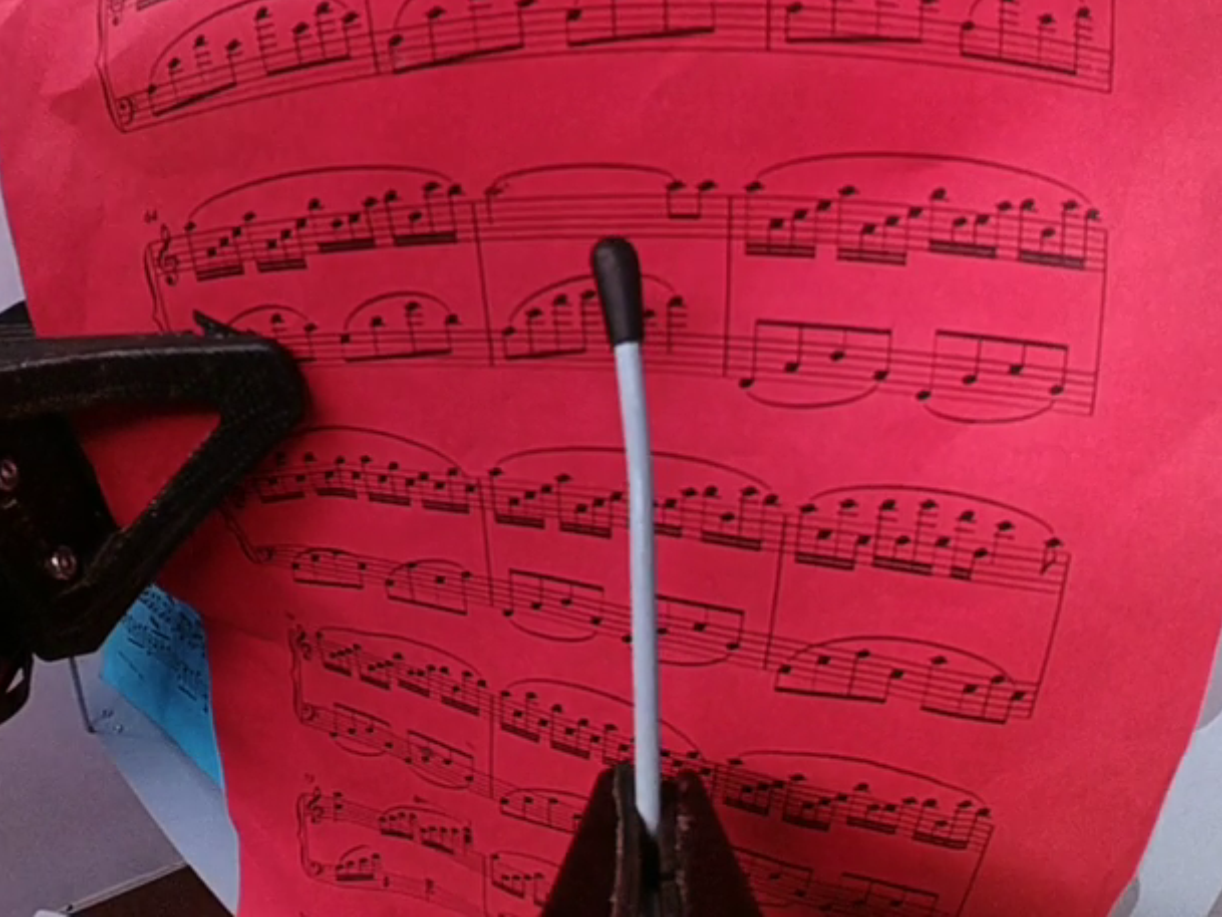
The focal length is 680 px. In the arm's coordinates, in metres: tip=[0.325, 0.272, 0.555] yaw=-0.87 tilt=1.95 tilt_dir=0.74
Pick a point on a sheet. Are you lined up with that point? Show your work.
Sheet: pixel (940, 203)
Spot straight below the gripper: (651, 795)
Offset right in the picture ≈ 0.033 m
Offset up in the picture ≈ -0.009 m (measured parallel to the ground, though from here the point appears above the landing spot)
Picture right, in the arm's axes = (cos(yaw), sin(yaw)) = (cos(-0.87), sin(-0.87)) = (0.645, -0.764)
Picture up, in the arm's axes = (-sin(yaw), cos(yaw)) = (0.764, 0.645)
Move = offset right * picture right + offset up * picture up = 0.033 * (0.645, -0.764) + (-0.009) * (0.764, 0.645) = (0.014, -0.031) m
Target = tip + move = (0.325, 0.272) + (0.014, -0.031) = (0.339, 0.241) m
Distance to move = sqrt(0.014^2 + (-0.031)^2) = 0.034 m
Lined up (within 0.02 m)? 0.034 >= 0.02, so no
